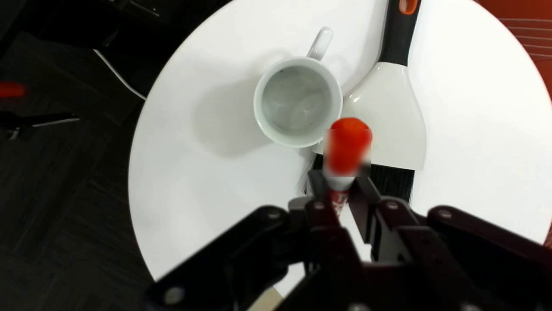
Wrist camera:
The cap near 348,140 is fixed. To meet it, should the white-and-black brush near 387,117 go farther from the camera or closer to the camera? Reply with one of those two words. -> closer
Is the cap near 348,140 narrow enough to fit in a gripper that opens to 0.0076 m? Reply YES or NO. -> NO.
